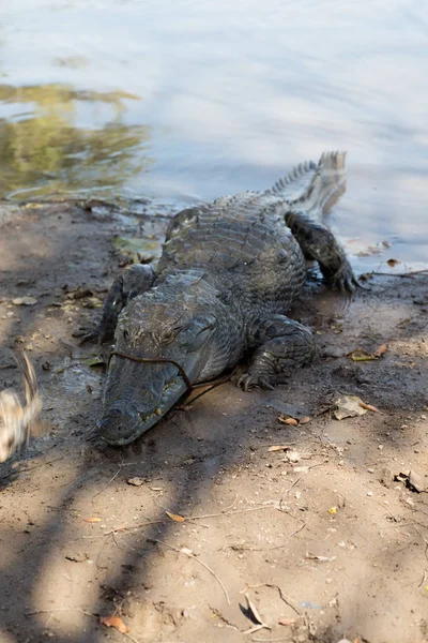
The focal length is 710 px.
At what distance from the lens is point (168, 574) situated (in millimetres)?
2836

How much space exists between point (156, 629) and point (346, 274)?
396 centimetres

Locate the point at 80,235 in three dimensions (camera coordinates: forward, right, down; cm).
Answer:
(684, -128, -83)

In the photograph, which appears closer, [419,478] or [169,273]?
[419,478]

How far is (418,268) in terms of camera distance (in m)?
6.52

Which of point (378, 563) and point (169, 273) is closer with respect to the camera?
point (378, 563)

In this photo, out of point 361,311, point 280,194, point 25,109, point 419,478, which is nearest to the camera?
point 419,478

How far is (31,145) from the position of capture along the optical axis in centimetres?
928

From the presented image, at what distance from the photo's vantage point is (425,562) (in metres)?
2.91

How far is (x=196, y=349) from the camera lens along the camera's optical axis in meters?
4.20

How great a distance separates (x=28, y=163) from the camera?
8805mm

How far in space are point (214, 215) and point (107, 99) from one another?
6814mm

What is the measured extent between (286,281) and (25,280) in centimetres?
213

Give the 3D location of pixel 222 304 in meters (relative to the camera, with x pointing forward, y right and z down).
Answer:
(4.58, 0.05, -0.11)

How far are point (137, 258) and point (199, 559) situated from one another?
3739mm

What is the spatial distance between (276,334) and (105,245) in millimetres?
2522

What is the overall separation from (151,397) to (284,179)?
4.51 meters

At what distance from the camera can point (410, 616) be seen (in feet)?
8.72

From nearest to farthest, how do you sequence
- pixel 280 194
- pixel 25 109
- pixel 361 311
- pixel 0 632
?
1. pixel 0 632
2. pixel 361 311
3. pixel 280 194
4. pixel 25 109

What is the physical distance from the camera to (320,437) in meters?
3.79

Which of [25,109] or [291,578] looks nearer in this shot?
[291,578]

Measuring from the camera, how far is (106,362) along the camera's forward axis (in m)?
4.55

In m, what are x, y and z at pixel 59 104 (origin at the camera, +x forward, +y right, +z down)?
(10.96, -2.37, -3.33)
